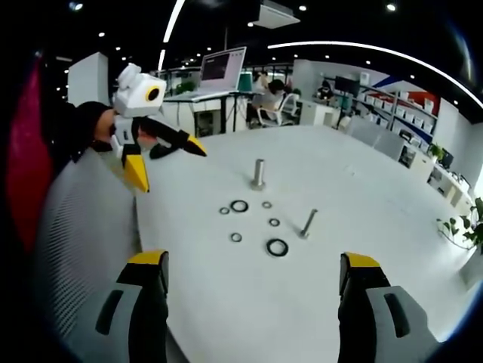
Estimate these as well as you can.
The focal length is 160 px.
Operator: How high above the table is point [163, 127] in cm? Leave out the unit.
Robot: 14.0
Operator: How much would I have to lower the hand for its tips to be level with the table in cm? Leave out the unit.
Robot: 8.4
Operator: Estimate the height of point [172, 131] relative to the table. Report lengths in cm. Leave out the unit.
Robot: 13.1
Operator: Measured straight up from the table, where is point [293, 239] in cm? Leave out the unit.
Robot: 0.0
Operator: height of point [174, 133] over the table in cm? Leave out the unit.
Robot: 12.7
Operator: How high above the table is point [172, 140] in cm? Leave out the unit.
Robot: 11.4
